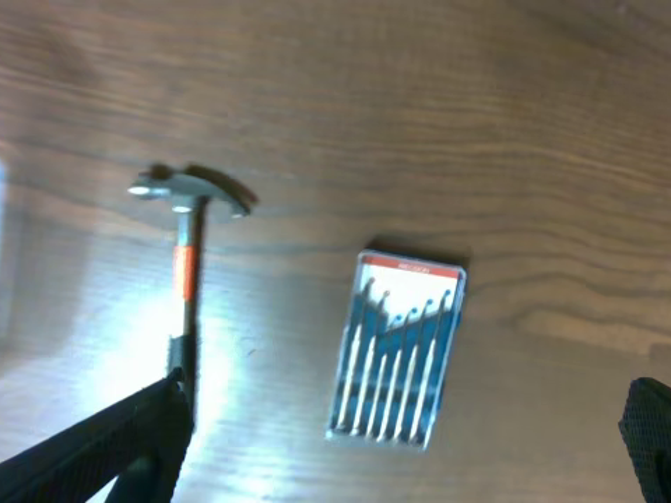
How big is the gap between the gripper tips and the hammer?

23.2 cm

